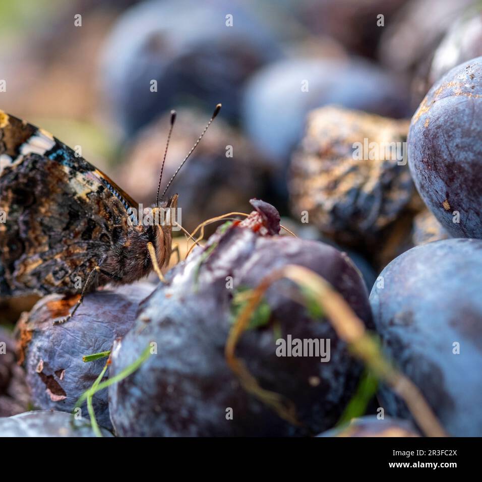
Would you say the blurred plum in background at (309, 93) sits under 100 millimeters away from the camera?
no

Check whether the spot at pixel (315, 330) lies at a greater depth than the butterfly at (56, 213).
no

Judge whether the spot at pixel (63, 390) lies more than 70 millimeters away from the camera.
yes

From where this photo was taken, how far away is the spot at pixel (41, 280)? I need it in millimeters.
134 millimeters

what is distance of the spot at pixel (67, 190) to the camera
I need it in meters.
0.134 meters

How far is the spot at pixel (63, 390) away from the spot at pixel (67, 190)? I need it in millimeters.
32 millimeters

